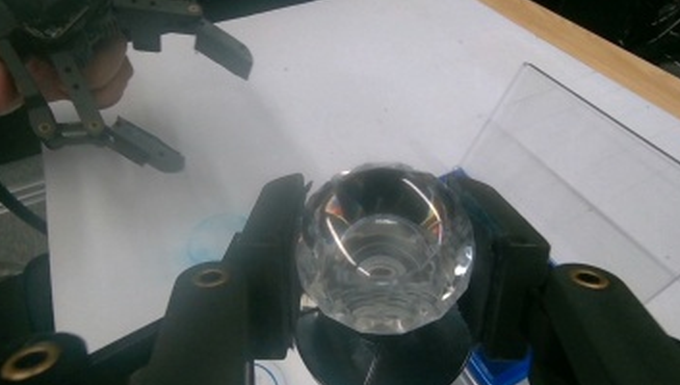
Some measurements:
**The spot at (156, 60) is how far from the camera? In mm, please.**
Looks like 426 mm.

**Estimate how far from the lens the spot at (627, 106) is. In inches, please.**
14.9 in, roughly.

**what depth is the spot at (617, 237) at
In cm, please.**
Approximately 23.5 cm.

